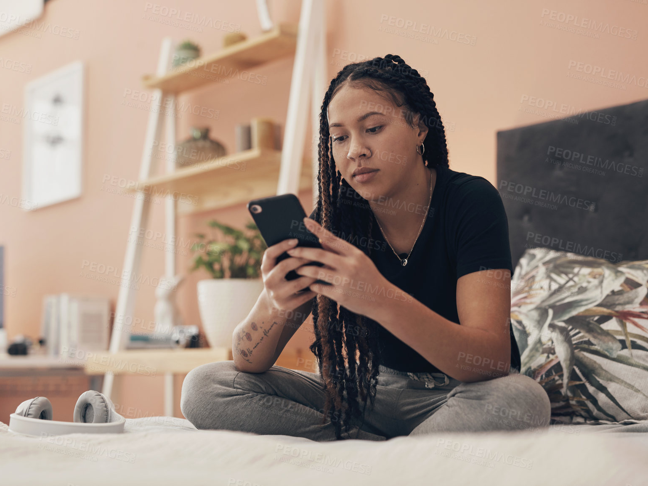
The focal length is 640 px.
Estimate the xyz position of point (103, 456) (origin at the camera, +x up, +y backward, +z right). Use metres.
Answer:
(-0.22, -0.66, -0.22)

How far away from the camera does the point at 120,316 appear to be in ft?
7.93

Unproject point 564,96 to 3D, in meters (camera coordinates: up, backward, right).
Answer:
(0.40, -1.74, 0.66)

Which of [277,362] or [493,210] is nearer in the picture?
[493,210]

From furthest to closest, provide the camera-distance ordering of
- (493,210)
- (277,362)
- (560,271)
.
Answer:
(277,362) → (560,271) → (493,210)

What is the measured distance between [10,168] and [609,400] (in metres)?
3.47

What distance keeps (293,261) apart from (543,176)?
3.33ft

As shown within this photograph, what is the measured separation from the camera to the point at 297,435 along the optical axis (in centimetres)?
109

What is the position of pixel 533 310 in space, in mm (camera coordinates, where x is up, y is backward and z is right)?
(-147, -1380, 454)

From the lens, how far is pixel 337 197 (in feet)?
4.26

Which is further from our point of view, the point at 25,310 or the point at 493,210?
the point at 25,310

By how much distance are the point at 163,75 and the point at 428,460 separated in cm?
223

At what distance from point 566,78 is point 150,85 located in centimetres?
163

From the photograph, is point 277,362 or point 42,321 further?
point 42,321

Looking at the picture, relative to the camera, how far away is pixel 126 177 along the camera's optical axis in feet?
9.84

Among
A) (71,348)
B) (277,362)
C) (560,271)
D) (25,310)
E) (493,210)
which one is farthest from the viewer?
(25,310)

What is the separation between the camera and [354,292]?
896 mm

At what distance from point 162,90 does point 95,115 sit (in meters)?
0.71

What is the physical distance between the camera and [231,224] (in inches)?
100

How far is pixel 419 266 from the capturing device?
1.17 meters

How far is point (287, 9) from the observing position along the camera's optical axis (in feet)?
7.91

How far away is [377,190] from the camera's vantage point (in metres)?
1.13

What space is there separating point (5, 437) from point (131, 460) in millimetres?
179
